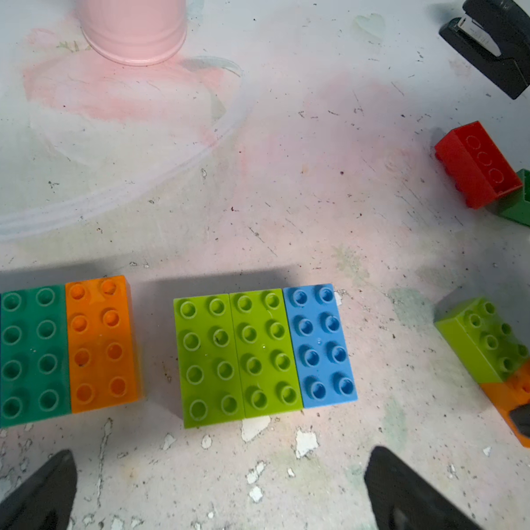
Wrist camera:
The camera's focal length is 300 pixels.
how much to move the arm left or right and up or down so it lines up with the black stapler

right 0.261 m; up 0.155 m

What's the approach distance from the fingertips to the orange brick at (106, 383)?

roughly 0.050 m

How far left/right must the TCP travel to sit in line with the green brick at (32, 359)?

left 0.095 m

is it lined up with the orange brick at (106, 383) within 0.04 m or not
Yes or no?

no

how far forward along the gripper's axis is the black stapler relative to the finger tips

roughly 0.287 m

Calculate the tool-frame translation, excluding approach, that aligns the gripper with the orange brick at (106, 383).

left 0.058 m; down 0.022 m

